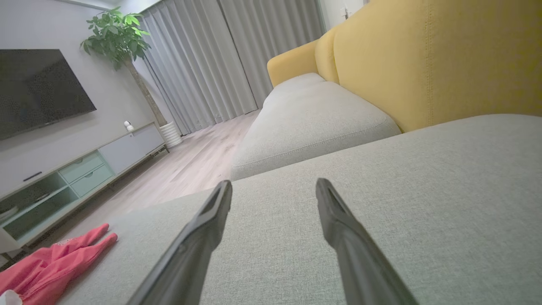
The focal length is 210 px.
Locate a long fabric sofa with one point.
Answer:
(317,123)

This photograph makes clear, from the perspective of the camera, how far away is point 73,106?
2.19 m

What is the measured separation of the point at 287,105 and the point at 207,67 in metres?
3.06

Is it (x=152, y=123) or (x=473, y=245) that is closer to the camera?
(x=473, y=245)

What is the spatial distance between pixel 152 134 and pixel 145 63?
161.1cm

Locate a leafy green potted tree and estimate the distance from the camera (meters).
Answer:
[116,40], 2.668 meters

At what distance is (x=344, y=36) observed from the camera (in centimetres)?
106.6

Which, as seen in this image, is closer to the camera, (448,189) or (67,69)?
(448,189)

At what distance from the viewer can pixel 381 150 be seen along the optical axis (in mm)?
378

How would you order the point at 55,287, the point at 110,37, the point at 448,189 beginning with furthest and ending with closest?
1. the point at 110,37
2. the point at 55,287
3. the point at 448,189

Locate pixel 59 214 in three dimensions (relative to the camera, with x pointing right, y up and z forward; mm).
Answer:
(-1757, -379, 1658)

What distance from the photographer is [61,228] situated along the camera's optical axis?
185.2cm

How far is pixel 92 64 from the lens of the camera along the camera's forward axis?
2602mm

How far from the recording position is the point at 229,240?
0.949 ft

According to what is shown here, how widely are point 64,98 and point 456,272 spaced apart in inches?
124.42

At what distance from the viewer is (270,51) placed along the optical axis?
3.39 m

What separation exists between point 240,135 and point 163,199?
3.859ft

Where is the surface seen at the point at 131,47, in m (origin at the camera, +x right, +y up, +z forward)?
(-1.935, 1.697, 2.822)

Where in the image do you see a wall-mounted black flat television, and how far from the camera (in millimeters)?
(38,89), 1887 millimeters

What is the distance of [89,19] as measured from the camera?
8.707 ft
